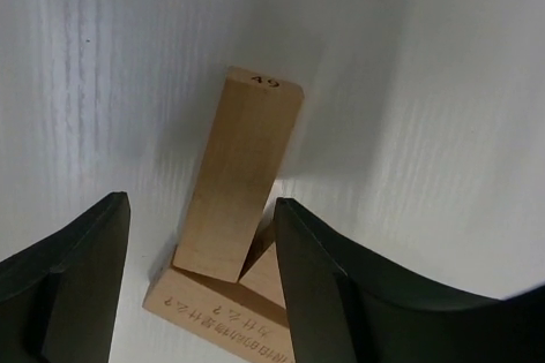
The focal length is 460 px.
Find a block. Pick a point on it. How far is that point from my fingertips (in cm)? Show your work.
Where the fingertips would meet: at (197, 209), depth: about 14.9 cm
Block: at (260, 104), depth: about 13.5 cm
Forward = object depth - fingertip depth = 13.5 - 14.9 = -1.4 cm
Right of the fingertips: about 1.9 cm
Down from the fingertips: about -3.3 cm
Straight-line distance = sqrt(forward^2 + right^2 + down^2) = sqrt((-1.4)^2 + 1.9^2 + (-3.3)^2) = 4.1 cm
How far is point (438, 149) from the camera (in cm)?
14.8
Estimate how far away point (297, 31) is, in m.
0.14
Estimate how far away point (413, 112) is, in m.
0.14
